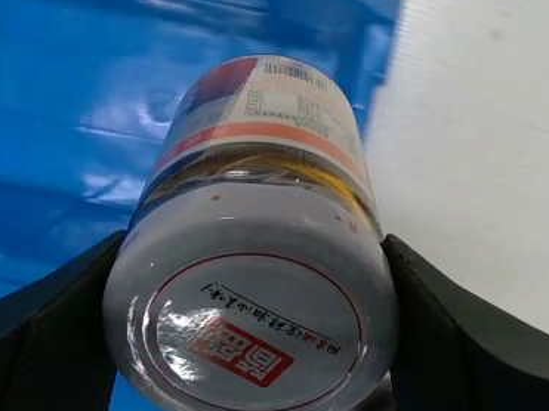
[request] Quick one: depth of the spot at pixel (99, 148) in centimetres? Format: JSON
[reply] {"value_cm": 33.8}
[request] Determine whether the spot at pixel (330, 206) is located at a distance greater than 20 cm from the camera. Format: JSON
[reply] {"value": false}
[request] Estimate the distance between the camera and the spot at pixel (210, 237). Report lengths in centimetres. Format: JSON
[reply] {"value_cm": 10.3}
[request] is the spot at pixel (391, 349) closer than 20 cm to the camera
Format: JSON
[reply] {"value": true}
